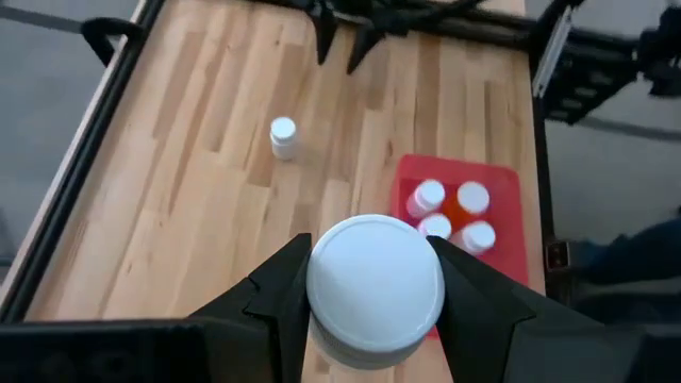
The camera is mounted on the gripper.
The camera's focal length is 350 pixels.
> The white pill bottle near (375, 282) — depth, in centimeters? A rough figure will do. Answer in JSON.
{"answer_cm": 9}
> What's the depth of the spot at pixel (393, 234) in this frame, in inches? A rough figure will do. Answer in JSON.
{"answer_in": 4}
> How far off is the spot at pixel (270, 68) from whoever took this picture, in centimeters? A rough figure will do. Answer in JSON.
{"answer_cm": 62}
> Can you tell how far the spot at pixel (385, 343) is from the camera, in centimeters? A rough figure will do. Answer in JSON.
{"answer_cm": 8}
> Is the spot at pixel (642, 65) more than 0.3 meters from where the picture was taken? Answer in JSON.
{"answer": true}
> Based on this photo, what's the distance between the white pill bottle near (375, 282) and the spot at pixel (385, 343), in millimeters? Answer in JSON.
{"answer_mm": 14}
